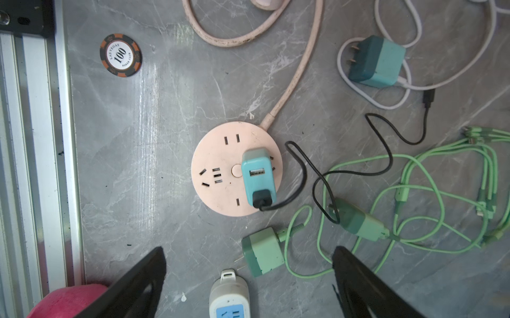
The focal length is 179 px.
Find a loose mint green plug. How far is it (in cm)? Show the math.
Position in the image: (263, 254)
Endpoints: (245, 259), (280, 244)
Size in the image = √((280 - 245)² + (259 - 244)²) = 38 px
Physical size ≈ 4.5 cm
Distance = focal length · physical size / size in the image = 179 · 4.5 / 38 = 21.2 cm
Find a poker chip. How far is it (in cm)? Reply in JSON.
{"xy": [120, 55], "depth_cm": 18.8}
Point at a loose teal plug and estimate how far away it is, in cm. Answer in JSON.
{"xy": [378, 63], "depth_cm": 19.4}
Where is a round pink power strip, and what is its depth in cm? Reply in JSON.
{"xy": [220, 171], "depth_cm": 19.3}
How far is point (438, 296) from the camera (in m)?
0.30
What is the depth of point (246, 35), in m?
0.19
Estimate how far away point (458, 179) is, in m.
0.26
